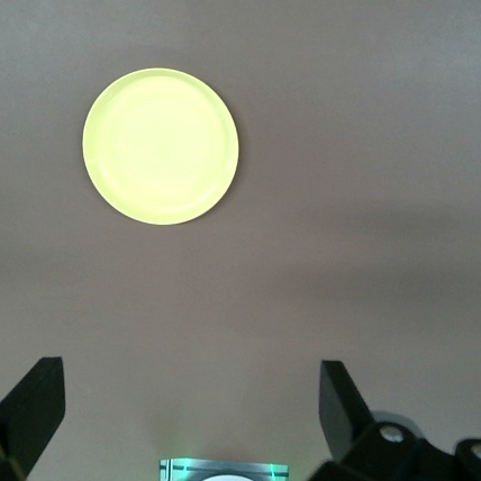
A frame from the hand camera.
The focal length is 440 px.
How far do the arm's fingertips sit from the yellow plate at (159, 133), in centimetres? Estimated at 40.1 centimetres.
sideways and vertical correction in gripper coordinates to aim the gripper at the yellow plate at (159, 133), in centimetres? Move the gripper 6.6 centimetres left and 11.3 centimetres up.
